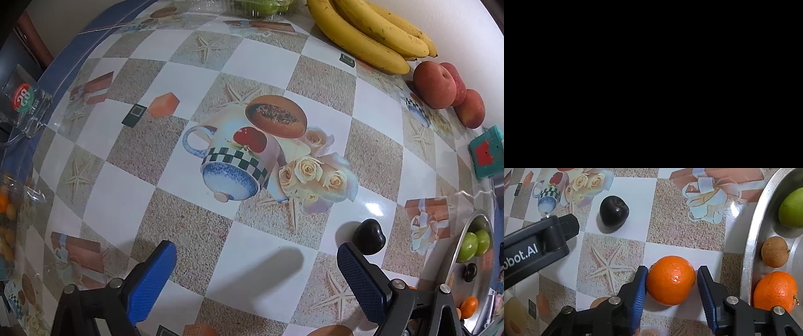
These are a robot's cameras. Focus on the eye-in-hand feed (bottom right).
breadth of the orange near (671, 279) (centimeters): 3
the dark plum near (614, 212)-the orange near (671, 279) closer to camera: orange
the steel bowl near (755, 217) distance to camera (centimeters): 10
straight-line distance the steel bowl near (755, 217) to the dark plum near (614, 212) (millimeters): 107
